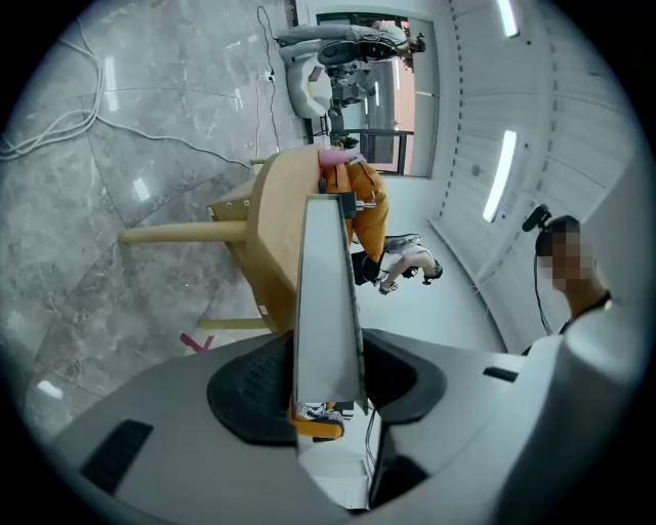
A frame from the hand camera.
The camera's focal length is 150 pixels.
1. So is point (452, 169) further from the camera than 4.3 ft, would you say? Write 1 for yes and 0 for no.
1
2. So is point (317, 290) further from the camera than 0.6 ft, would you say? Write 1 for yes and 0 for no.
0
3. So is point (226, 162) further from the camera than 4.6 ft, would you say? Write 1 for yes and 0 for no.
0
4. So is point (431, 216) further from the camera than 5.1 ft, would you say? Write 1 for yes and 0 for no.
1
